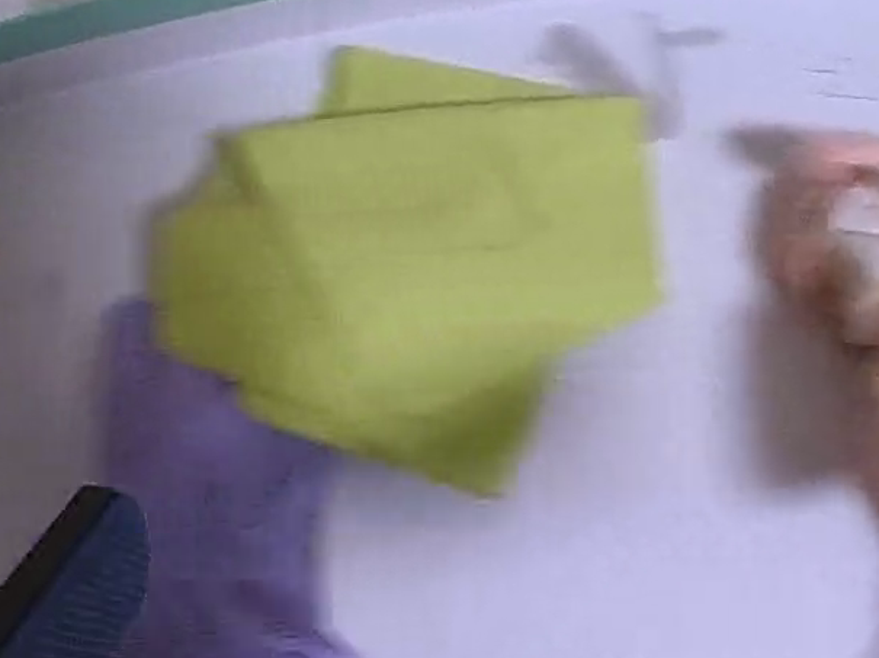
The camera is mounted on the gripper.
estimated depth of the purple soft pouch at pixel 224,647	14.2 cm
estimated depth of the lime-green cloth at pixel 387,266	16.9 cm
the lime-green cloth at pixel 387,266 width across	9.8 cm
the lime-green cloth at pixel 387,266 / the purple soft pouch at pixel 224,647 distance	7.8 cm
